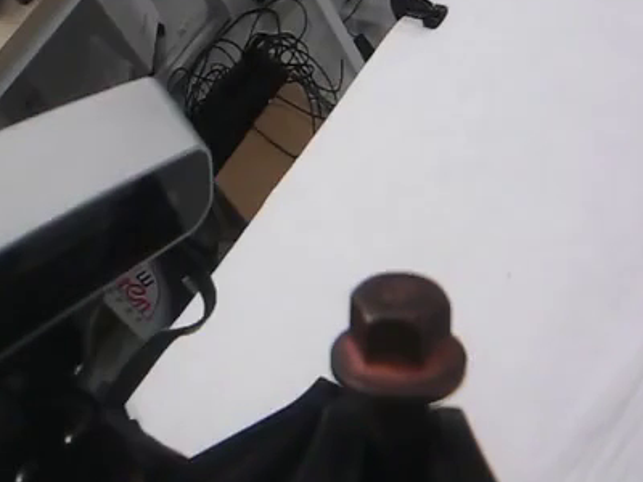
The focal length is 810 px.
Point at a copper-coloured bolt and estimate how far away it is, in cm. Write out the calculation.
Location: (401, 351)
Endpoints: (395, 396), (407, 274)
Size in the image = sqrt((407 - 395)**2 + (396 - 274)**2) = 123 px
Actual size ~ 1.5 cm
Distance = focal length * actual size / size in the image = 810 * 1.5 / 123 = 9.9 cm
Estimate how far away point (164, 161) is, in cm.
15.1
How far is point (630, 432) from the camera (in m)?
0.402
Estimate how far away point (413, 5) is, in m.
0.710
